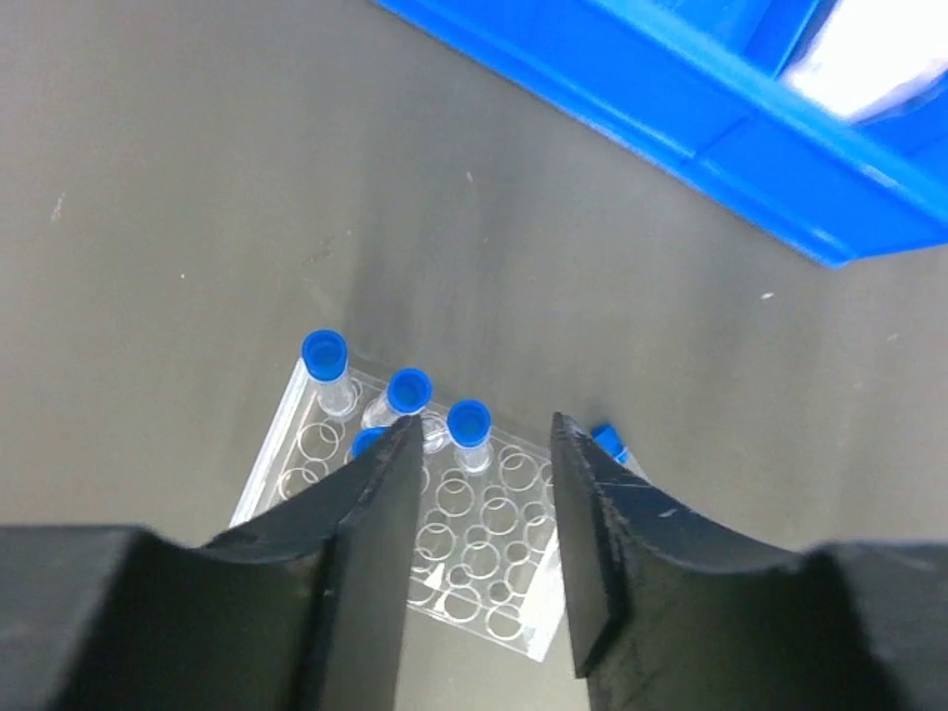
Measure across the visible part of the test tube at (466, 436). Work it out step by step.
Real size ≈ 1.1 cm
Opposite edges: (452, 437), (489, 436)
Size in pixels = √((489 - 452)² + (437 - 436)²) = 37 px
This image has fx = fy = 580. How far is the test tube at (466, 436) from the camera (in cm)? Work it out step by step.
Depth = focal length · real size / size in pixels = 580 · 1.1 / 37 = 17.2 cm
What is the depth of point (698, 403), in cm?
26.1
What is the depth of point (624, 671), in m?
0.071
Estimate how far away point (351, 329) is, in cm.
25.2
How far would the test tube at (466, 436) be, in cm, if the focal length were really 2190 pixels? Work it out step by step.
Depth = focal length · real size / size in pixels = 2190 · 1.1 / 37 = 65.1 cm
